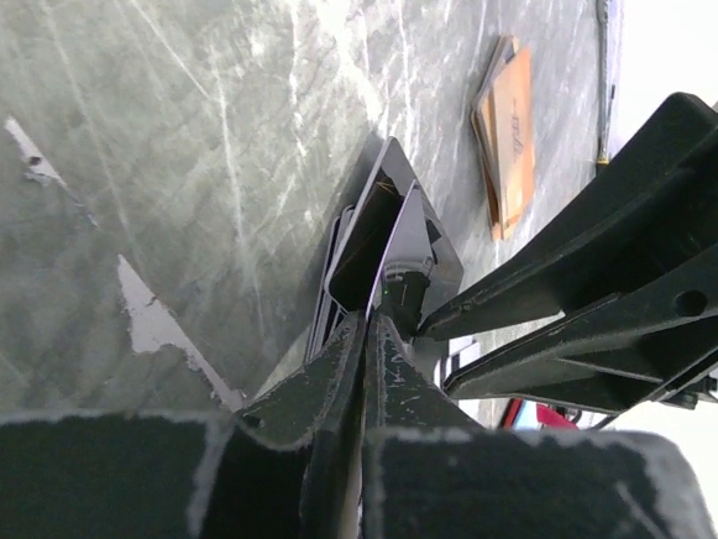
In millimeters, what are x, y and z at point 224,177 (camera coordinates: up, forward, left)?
(20, 119, 29)

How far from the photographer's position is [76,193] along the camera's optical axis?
92 mm

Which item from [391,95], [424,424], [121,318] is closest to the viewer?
[424,424]

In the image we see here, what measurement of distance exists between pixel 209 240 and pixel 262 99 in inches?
1.39

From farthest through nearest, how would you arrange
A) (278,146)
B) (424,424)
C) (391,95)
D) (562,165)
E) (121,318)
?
(562,165), (391,95), (278,146), (121,318), (424,424)

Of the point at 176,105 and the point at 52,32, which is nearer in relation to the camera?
the point at 52,32

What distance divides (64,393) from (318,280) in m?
0.074

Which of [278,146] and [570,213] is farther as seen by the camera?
[570,213]

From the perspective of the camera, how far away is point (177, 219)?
111 mm

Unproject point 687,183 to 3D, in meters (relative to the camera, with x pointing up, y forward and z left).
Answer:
(0.030, 0.176, -0.113)

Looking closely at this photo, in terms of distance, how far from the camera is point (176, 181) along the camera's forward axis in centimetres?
10.9

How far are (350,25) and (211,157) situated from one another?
6.3cm

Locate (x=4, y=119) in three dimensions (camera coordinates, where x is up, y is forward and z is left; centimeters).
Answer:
(2.2, 8.1, 5.2)

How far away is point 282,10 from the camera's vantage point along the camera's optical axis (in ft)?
0.414

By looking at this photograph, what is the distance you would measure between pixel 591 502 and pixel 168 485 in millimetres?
25

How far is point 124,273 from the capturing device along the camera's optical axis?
0.103 meters

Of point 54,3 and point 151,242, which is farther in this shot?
point 151,242

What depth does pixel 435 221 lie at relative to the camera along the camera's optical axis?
0.197 meters

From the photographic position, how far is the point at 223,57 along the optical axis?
114 mm

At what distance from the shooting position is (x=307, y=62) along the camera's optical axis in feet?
0.448

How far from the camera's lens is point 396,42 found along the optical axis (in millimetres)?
171

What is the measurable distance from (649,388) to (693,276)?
0.182 feet

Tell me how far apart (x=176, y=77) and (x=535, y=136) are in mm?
275
